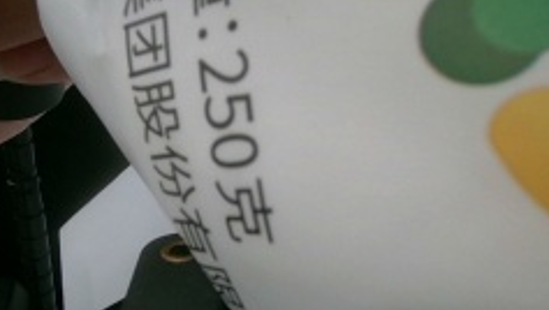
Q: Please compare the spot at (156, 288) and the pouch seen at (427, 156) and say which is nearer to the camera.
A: the pouch seen at (427, 156)
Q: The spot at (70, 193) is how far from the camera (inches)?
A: roughly 16.9 inches
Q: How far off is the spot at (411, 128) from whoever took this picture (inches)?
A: roughly 2.0 inches
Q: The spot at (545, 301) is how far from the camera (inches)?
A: roughly 2.0 inches
